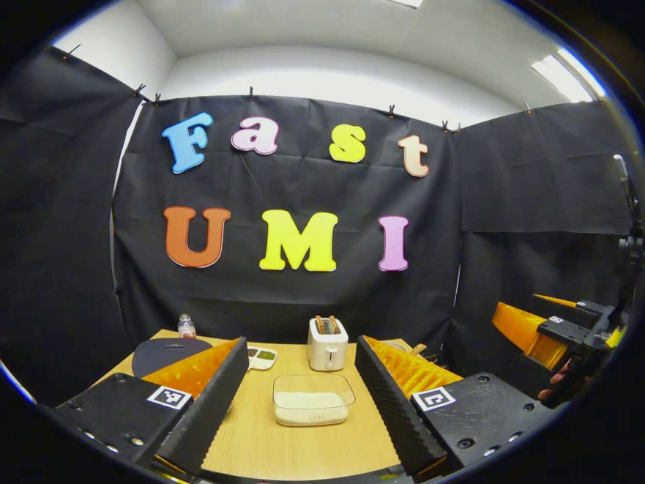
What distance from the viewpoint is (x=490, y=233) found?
3.465 ft

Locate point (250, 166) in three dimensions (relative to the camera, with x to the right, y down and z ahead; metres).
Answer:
(-0.342, -0.408, 1.021)

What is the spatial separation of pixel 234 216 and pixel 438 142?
1302mm

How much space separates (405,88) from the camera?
1.249 meters

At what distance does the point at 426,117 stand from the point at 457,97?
1.888ft

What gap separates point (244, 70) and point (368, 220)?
1.299m

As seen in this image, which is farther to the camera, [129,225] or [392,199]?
[392,199]

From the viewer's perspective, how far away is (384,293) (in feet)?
3.686

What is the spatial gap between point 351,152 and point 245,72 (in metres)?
0.905

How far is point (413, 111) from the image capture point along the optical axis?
1.235 meters

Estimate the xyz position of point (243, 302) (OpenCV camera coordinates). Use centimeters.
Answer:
(-35.7, 31.6, 98.7)

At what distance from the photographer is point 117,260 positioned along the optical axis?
80.0 centimetres

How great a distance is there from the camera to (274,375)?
629 mm

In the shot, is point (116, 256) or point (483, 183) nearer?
point (116, 256)

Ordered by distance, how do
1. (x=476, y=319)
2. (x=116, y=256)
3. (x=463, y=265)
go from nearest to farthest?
(x=116, y=256) → (x=476, y=319) → (x=463, y=265)

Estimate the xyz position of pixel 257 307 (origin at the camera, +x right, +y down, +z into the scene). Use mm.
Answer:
(-295, 344, 1001)

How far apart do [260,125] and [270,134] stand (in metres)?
0.082

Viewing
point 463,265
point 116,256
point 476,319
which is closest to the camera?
point 116,256

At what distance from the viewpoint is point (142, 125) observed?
0.838 metres

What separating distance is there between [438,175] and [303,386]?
4.396 ft

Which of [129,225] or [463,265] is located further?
[463,265]

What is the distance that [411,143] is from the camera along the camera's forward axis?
1.186 m

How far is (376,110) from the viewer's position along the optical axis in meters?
1.163
